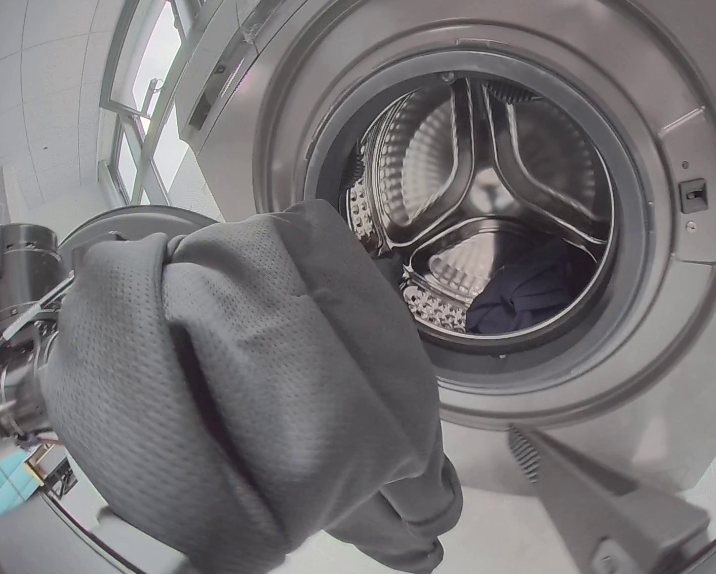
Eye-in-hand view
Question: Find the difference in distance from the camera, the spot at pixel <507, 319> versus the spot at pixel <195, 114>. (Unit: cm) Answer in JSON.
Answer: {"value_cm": 7.9}

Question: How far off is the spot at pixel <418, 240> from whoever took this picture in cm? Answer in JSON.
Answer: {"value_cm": 54.3}

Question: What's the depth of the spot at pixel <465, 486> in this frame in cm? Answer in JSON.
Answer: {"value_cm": 39.2}

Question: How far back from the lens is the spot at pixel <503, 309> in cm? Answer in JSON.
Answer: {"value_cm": 37.4}

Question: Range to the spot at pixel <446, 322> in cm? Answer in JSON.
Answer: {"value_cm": 50.4}

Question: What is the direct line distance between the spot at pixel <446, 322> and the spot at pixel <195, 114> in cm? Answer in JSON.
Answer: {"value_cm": 54.1}

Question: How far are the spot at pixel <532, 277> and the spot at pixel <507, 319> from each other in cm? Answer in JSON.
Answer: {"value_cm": 8.0}

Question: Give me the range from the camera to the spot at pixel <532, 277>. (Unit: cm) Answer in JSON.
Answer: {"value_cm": 32.3}

